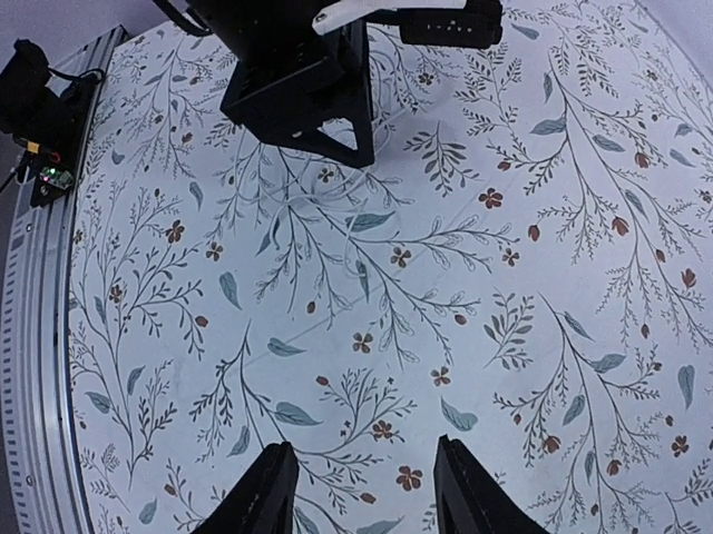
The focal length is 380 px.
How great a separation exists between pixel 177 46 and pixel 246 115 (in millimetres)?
328

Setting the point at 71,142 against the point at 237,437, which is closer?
the point at 237,437

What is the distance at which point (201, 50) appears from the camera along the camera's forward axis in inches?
14.32

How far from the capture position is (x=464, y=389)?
22.3 centimetres

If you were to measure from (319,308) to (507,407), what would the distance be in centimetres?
13.9

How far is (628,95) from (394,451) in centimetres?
36.7

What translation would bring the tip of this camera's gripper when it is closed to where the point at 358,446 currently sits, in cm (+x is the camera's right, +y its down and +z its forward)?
(-0.1, 6.2, 12.7)

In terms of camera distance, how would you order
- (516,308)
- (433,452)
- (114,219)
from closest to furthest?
(433,452) < (516,308) < (114,219)

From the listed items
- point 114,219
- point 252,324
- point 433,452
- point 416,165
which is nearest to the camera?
point 433,452

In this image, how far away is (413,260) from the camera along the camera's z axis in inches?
9.97

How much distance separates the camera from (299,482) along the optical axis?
0.217 m

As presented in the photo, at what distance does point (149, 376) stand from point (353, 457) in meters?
0.165

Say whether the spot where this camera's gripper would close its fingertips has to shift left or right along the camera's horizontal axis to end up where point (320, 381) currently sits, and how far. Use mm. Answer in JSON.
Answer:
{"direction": "left", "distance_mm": 26}

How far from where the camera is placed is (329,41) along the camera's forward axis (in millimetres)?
154

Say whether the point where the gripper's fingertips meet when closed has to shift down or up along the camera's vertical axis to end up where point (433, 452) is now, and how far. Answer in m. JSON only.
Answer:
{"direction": "down", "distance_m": 0.064}

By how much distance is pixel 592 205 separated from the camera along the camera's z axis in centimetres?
24.6

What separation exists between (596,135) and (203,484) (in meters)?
0.410

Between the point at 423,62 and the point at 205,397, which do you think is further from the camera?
the point at 423,62

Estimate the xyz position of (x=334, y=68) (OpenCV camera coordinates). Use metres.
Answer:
(-0.010, -0.087, 0.153)

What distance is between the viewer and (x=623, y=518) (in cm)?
17.4

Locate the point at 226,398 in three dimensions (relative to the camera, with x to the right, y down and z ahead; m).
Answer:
(-0.091, 0.093, 0.241)

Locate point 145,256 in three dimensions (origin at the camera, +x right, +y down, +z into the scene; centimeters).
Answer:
(-17.9, -0.7, 28.6)

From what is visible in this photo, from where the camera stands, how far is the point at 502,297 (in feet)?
0.777

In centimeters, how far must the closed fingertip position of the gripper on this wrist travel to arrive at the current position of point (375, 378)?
14.1

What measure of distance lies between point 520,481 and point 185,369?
0.242 m

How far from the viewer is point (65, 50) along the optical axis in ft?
1.423
